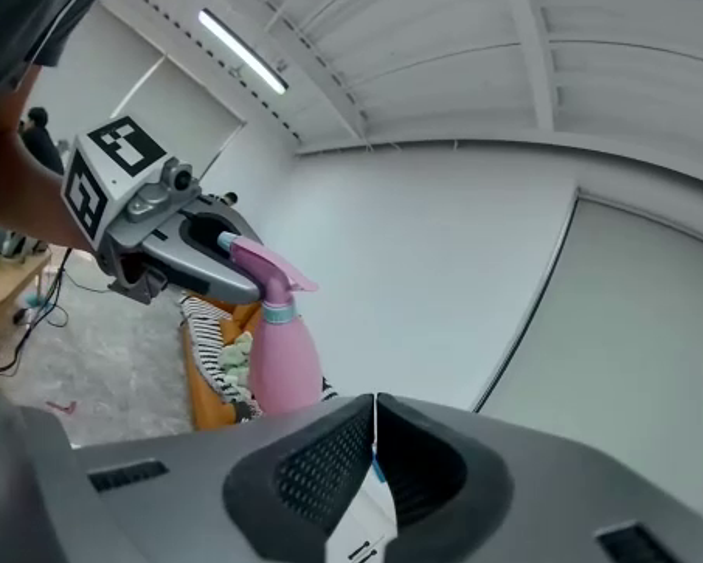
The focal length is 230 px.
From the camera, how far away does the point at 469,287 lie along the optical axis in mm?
1165

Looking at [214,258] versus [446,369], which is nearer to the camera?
[214,258]

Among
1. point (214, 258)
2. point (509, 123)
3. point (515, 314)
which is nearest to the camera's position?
point (214, 258)

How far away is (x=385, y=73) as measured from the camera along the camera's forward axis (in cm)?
156.8

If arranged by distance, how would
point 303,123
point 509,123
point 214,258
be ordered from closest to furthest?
point 214,258 < point 509,123 < point 303,123

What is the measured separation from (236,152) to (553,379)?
409.6 cm

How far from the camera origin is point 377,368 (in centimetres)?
130.4

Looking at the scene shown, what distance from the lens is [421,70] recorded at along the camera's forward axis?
53.68 inches

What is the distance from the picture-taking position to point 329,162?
9.359 feet

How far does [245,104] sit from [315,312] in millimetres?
3217

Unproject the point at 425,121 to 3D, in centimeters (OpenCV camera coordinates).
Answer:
(63.0, -142.4, 176.3)

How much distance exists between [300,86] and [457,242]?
2.516 meters

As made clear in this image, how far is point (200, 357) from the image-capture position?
1352 mm

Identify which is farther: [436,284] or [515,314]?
[436,284]

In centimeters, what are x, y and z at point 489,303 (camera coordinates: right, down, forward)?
(69.7, 11.3, 106.3)

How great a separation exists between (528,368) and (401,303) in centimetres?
79.6

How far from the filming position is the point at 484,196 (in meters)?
1.322

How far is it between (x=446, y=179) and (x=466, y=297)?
96.4cm

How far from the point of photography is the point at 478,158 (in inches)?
57.96

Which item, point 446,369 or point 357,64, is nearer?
point 446,369

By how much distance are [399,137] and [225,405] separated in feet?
7.797

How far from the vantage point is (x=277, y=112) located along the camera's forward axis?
9.617 ft

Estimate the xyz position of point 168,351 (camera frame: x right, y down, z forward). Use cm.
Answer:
(-141.7, 53.1, 155.6)
